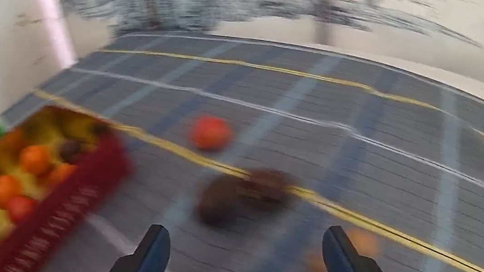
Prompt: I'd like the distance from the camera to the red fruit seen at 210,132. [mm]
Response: approx. 264 mm

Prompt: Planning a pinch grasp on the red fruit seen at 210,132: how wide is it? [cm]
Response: approx. 4.0 cm

